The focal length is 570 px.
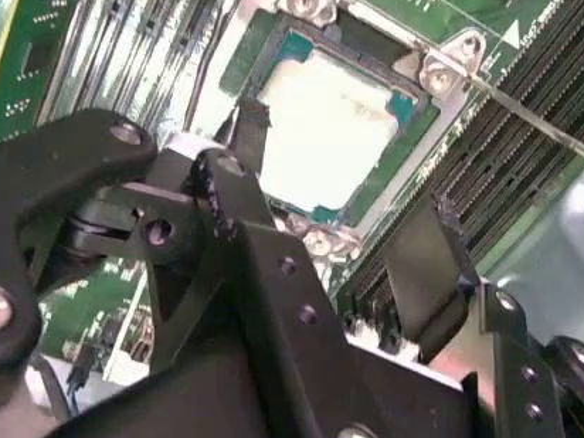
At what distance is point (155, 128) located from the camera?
7.01 inches

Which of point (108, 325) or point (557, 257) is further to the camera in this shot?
point (108, 325)

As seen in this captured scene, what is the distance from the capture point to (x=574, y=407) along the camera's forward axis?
10.3 cm

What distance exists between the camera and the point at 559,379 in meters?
0.11

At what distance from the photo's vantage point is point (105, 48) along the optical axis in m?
0.16

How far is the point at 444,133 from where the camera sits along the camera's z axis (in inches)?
7.18

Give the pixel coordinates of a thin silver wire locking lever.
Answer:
(549,131)

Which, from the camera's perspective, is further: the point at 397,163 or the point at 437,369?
the point at 397,163

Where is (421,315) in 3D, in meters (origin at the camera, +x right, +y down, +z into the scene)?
(0.030, 0.022, 0.129)

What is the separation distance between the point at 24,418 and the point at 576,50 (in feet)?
0.55

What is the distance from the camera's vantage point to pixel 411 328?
13.0cm

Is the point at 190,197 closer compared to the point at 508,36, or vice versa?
the point at 190,197

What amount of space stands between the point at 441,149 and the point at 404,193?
2.0 cm

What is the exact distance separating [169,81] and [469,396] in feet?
0.41

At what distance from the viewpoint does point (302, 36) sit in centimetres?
15.9

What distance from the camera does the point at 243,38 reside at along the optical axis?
6.41 inches

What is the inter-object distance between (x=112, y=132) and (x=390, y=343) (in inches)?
5.86

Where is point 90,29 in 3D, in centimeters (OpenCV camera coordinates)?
(-5.7, -5.4, 15.9)
